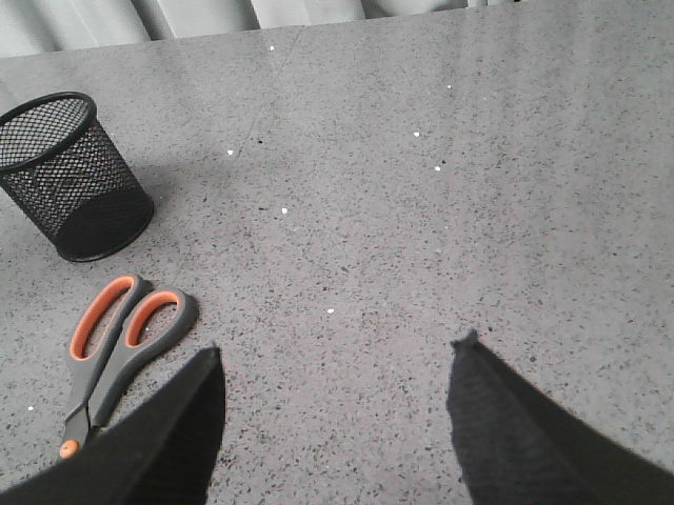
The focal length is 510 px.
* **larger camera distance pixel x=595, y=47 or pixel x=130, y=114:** pixel x=130, y=114
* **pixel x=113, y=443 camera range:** 3.0 inches
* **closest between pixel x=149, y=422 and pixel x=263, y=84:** pixel x=149, y=422
